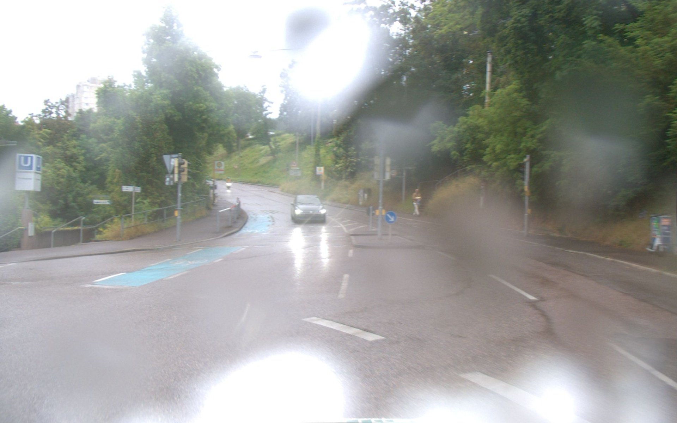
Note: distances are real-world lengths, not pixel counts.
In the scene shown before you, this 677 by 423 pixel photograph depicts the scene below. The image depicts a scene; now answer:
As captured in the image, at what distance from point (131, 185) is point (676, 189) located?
20.5 metres

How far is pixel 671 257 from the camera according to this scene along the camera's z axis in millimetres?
15359

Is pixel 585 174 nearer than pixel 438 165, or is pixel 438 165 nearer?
pixel 585 174

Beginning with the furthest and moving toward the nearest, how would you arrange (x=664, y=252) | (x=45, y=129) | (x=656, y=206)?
1. (x=45, y=129)
2. (x=656, y=206)
3. (x=664, y=252)

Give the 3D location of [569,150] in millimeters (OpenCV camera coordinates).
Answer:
(8353, -2026, 21090)

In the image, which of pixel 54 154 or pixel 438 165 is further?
pixel 54 154

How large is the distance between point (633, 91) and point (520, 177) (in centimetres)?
1182

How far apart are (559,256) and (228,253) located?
987 cm

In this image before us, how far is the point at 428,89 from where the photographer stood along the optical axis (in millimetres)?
43546

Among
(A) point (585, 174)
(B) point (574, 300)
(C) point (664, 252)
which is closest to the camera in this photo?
(B) point (574, 300)

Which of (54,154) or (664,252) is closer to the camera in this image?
(664,252)

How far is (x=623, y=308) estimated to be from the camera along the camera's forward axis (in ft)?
28.1

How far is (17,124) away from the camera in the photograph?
221 ft

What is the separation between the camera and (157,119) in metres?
27.2

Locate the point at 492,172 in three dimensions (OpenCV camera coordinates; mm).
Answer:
(8028, -1829, 30783)

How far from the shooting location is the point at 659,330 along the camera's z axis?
7.30 metres

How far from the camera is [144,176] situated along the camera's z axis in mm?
27030

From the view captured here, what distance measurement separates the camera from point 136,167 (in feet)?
89.1

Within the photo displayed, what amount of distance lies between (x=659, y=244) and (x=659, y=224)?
54cm

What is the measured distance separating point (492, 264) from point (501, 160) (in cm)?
1443

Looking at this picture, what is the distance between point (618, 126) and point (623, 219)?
5952 mm

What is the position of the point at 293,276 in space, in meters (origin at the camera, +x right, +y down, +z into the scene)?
(-1.07, 1.38, 12.11)

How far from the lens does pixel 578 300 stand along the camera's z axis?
9260 mm
